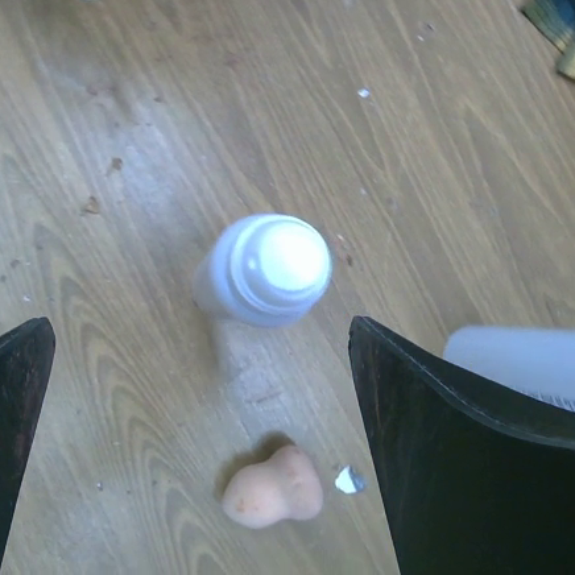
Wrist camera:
**Question:** Against the white bottle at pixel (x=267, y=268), is the peach egg-shaped sponge farther from or nearer to the camera? Reply farther or closer.
**Answer:** Farther

**Question:** To drag the white bottle across to the peach egg-shaped sponge, does it go up or down in the image?
**Answer:** Down

